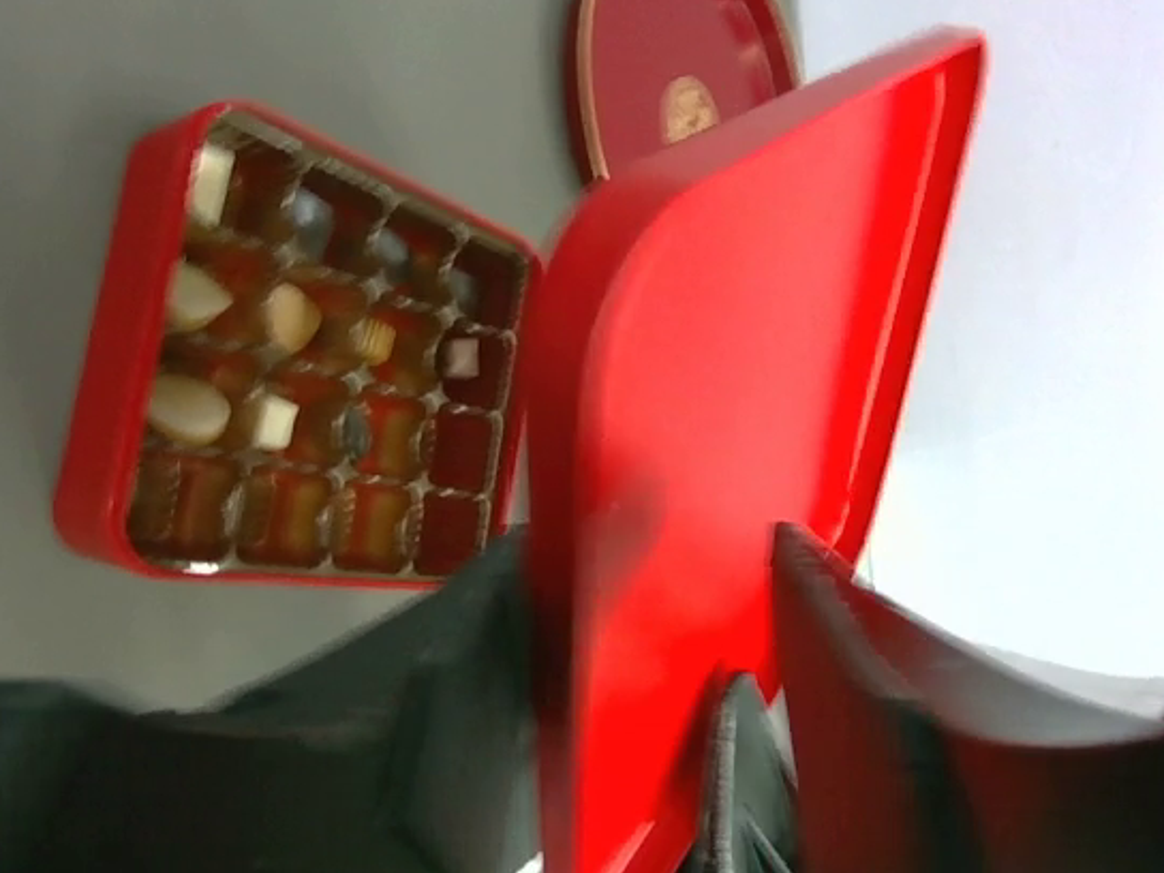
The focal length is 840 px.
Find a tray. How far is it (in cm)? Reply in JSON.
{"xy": [386, 484], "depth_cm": 40.7}
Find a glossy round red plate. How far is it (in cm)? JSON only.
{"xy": [681, 35], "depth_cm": 62.9}
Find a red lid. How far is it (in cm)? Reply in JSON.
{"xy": [724, 334], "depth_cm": 14.9}
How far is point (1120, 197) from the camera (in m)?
0.708
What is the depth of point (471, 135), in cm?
47.7
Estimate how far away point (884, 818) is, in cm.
7.1
